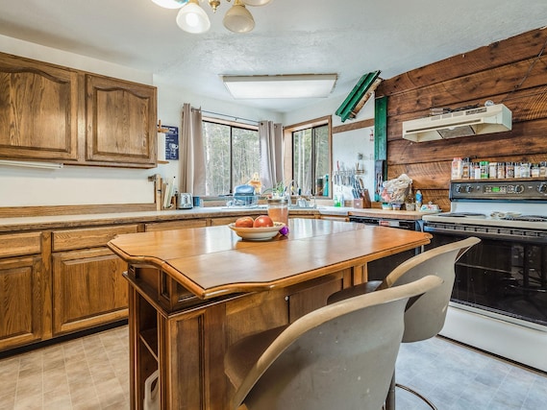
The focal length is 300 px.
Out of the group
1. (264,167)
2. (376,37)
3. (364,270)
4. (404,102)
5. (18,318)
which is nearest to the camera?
(364,270)

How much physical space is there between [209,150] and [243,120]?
0.73 meters

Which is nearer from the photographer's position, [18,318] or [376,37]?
[18,318]

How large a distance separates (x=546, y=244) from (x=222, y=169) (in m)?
3.50

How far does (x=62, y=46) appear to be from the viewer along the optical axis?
268 centimetres

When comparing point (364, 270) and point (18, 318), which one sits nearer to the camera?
point (364, 270)

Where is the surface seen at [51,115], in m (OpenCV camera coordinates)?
(-1.86, -0.75, 2.49)

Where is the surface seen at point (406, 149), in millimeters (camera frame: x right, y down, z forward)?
(1472, -618, 3269)

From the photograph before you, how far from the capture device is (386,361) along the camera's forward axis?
694 mm

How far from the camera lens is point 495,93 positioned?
8.68ft

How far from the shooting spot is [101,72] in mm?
2950

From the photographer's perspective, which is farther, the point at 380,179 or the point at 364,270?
the point at 380,179

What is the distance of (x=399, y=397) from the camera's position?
5.54 ft

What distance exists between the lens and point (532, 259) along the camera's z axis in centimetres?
191

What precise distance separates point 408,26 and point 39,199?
3.49 meters

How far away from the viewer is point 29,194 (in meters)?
2.63

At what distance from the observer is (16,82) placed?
234 centimetres

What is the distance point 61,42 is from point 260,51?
5.71 feet

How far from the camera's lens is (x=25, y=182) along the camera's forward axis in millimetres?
2616

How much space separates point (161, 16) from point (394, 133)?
258 cm

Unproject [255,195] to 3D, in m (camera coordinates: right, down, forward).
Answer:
(-0.26, -0.14, 4.17)

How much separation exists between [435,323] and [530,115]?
2288mm

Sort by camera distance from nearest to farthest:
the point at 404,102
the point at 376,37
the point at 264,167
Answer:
the point at 376,37 → the point at 404,102 → the point at 264,167
